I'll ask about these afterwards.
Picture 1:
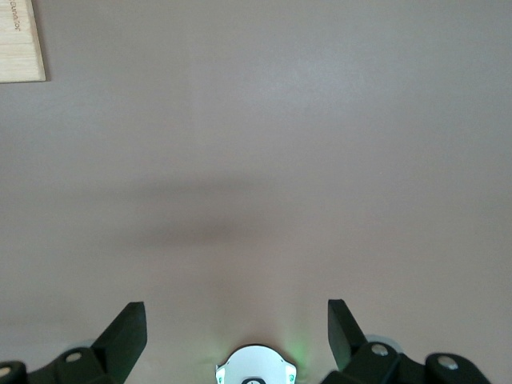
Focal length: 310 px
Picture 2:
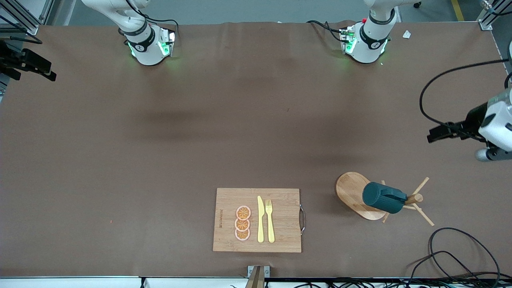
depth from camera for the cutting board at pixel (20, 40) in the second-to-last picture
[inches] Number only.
22.1
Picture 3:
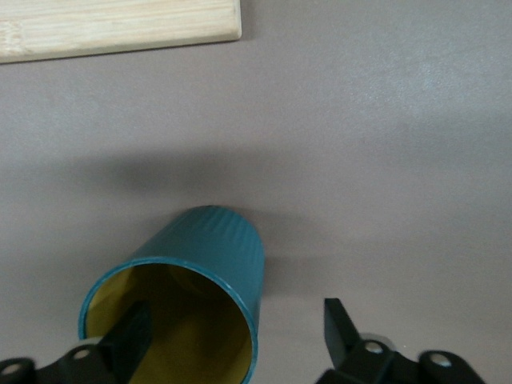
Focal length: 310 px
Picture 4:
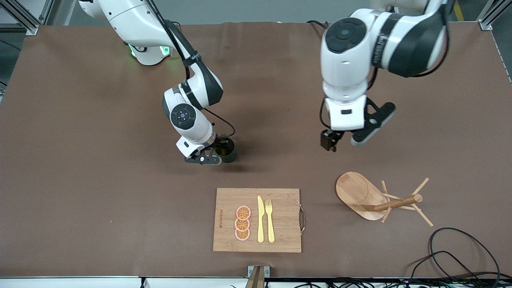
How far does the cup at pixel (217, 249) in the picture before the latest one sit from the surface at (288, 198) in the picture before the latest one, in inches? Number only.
3.1
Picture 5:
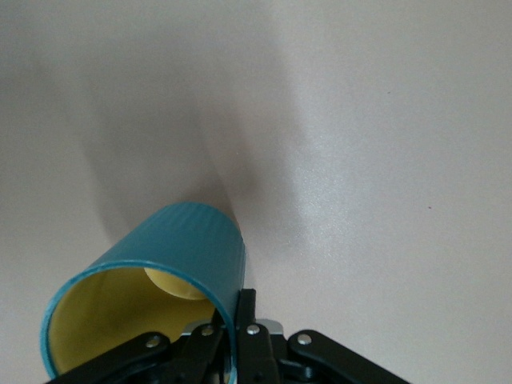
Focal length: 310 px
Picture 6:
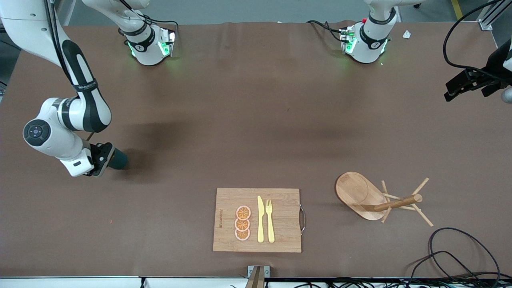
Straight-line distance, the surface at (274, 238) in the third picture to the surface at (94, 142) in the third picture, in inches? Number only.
5.5
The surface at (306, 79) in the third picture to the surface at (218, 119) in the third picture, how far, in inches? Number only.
2.4
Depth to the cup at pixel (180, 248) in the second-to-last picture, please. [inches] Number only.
5.1
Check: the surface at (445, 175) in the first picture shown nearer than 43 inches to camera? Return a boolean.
true
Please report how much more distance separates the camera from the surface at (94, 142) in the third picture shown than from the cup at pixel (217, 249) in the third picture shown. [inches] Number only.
2.6
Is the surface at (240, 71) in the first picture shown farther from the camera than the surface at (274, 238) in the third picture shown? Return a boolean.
true
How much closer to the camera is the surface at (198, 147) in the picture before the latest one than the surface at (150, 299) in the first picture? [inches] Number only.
19.4
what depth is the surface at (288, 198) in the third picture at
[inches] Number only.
8.2
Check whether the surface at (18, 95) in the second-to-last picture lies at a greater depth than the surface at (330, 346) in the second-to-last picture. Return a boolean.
true
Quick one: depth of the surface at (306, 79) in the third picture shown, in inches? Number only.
7.5
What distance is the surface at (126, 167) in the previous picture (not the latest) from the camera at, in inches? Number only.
8.1
